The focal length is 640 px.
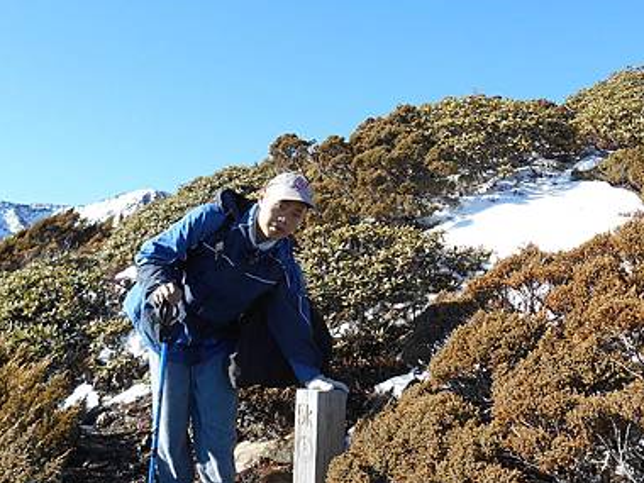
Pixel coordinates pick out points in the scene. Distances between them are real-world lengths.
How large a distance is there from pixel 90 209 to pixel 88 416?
1584cm

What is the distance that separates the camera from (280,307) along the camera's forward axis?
398 cm

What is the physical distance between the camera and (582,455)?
284 cm

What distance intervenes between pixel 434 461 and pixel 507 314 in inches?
50.3

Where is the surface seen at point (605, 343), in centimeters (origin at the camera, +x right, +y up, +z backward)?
(158, -56, -342)

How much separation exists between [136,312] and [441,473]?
6.60 feet

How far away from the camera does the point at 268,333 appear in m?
4.00

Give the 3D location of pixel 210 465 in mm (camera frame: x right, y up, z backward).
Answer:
(-684, -1387, -3935)

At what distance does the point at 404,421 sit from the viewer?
3.50 m

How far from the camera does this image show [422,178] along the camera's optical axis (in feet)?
34.7

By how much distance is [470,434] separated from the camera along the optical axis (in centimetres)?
319

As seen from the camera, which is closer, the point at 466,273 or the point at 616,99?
the point at 466,273

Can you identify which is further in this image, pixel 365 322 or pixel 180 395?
pixel 365 322

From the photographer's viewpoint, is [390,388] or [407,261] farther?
[407,261]

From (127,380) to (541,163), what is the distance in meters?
8.16

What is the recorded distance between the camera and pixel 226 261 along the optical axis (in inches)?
150

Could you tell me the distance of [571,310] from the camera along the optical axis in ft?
12.5

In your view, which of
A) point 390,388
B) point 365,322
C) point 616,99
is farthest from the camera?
point 616,99

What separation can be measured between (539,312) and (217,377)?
213 centimetres

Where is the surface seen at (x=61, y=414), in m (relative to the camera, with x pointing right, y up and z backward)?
(-2.24, -1.50, -5.61)

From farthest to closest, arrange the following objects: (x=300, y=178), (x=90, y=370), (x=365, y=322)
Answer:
(x=90, y=370) → (x=365, y=322) → (x=300, y=178)

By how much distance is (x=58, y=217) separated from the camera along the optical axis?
15361 mm

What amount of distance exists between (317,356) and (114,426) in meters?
3.24
